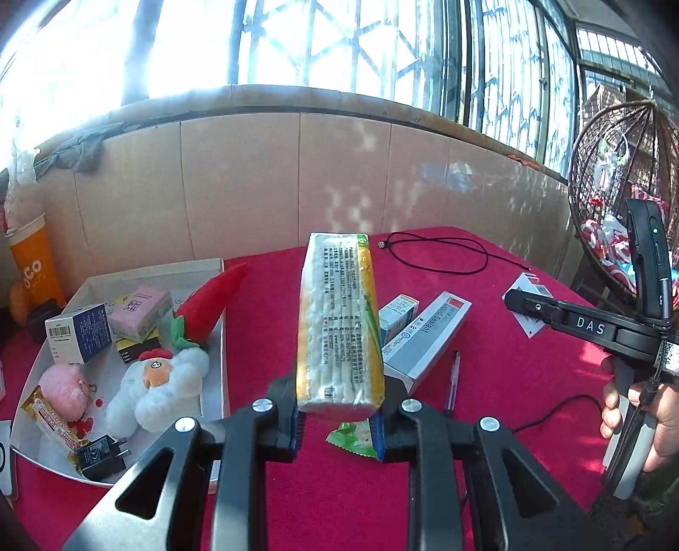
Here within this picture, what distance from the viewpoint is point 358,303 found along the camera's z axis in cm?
9.4

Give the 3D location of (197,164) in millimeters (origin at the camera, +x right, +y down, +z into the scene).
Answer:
(-216, -190, 332)

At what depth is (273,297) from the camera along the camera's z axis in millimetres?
347

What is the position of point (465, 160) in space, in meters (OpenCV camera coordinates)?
(0.357, -0.347, 0.594)

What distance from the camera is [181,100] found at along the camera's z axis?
0.285 meters

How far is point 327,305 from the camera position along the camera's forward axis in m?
0.094

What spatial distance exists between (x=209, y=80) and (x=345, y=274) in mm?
579

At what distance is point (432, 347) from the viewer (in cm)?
22.8

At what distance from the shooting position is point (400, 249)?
0.500 meters

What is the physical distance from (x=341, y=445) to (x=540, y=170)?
1.360 meters

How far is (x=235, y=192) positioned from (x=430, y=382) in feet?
1.282

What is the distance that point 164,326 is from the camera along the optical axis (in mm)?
255

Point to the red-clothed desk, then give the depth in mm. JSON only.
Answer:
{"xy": [488, 382], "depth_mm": 232}

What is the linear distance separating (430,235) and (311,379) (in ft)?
1.860

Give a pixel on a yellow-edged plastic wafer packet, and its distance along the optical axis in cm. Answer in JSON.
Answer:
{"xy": [338, 322], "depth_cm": 9.1}

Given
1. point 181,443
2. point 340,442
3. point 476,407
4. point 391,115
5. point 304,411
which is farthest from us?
point 391,115

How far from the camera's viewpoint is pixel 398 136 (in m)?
0.472

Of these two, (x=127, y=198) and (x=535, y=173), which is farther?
(x=535, y=173)

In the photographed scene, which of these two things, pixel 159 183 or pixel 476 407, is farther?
pixel 159 183
